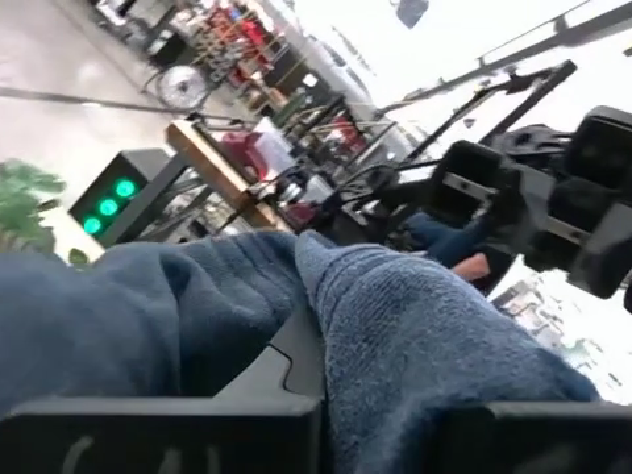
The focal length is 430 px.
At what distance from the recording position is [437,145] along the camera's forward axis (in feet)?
8.11

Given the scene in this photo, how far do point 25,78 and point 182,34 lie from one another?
2.34m

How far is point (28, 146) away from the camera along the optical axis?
2.12 metres

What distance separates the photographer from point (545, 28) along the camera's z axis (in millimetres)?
2444

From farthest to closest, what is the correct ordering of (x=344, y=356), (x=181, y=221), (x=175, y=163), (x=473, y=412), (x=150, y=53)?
(x=150, y=53)
(x=181, y=221)
(x=175, y=163)
(x=344, y=356)
(x=473, y=412)

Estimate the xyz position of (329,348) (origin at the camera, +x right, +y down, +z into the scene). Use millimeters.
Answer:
(2, 19, 73)

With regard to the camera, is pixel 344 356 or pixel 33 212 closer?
pixel 344 356

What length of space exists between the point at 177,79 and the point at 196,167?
11.499 feet

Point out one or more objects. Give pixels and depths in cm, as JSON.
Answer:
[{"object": "hat", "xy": [400, 331], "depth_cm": 6.8}]

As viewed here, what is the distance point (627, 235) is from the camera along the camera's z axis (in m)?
0.26

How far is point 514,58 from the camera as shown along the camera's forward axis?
283.8 centimetres

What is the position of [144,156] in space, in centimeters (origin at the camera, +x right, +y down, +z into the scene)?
(-80.7, -38.0, 196.6)

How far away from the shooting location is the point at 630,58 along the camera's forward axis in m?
2.94

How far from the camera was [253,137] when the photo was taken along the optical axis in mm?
1854

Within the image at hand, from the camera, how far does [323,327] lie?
0.08 meters

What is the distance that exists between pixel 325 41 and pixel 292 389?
17.061ft

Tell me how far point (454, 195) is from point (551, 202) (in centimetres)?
6.6
